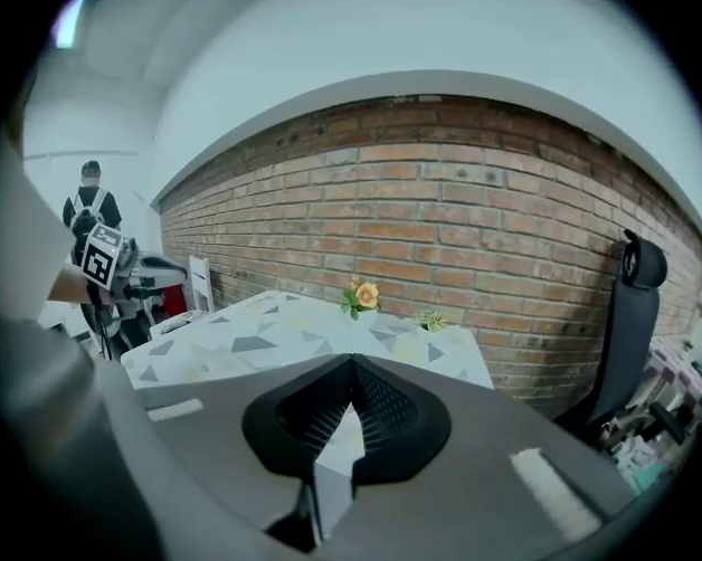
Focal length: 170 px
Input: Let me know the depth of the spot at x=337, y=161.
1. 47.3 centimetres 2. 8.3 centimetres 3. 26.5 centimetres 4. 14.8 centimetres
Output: 1. 47.3 centimetres
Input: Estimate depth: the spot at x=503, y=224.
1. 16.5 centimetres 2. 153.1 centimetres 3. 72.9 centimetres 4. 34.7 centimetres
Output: 4. 34.7 centimetres
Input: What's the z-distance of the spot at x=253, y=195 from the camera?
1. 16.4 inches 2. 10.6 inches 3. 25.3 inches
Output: 3. 25.3 inches
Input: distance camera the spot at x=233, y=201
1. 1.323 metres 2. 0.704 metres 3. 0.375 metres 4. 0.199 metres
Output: 2. 0.704 metres
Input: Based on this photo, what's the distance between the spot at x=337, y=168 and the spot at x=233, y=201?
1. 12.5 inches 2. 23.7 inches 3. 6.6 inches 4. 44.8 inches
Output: 2. 23.7 inches
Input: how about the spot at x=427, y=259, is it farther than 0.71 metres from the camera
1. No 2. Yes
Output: 1. No
